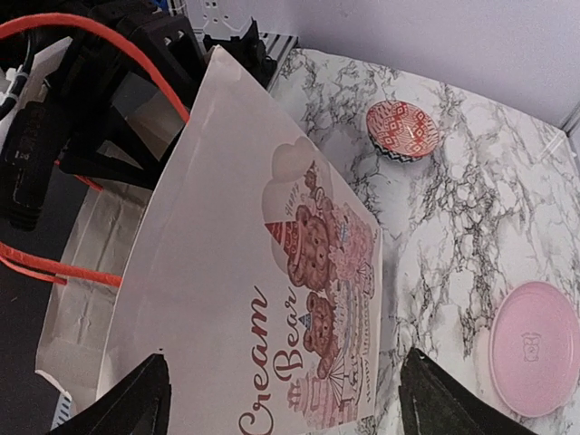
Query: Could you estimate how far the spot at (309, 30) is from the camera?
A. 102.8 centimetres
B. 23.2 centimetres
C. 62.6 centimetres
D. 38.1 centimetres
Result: C. 62.6 centimetres
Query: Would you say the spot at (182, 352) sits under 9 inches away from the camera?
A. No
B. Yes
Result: B. Yes
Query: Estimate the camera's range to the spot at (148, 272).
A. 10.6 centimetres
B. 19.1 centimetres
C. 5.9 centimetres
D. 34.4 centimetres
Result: A. 10.6 centimetres
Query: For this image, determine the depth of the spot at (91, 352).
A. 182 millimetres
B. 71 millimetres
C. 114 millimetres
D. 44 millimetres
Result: A. 182 millimetres
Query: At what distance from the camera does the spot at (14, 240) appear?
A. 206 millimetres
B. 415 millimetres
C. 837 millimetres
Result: B. 415 millimetres
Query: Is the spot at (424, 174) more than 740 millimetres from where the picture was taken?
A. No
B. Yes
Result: A. No
